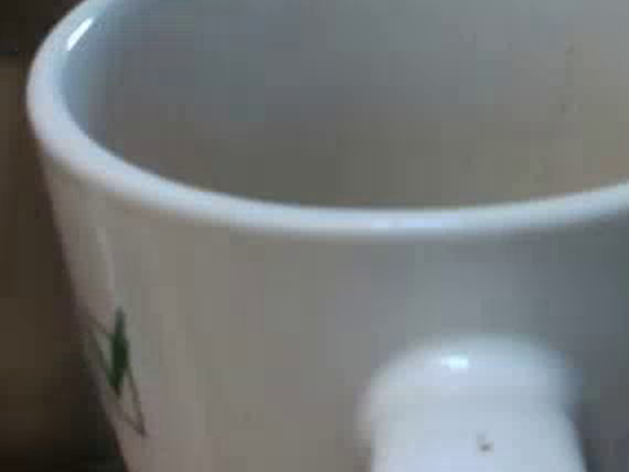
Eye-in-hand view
If I'm looking through this camera, how far away is pixel (285, 373)?
Options: 20.6 cm | 3.8 cm | 6.7 cm | 11.7 cm
11.7 cm

Does pixel (82, 263) appear closer to the camera than pixel (389, 263) in this picture?
Options: No | Yes
No

Which is further into the scene, pixel (621, 243) or pixel (49, 387)?
Options: pixel (621, 243) | pixel (49, 387)
pixel (49, 387)

distance camera pixel (420, 424)
Options: 20.5 cm | 10.4 cm
10.4 cm

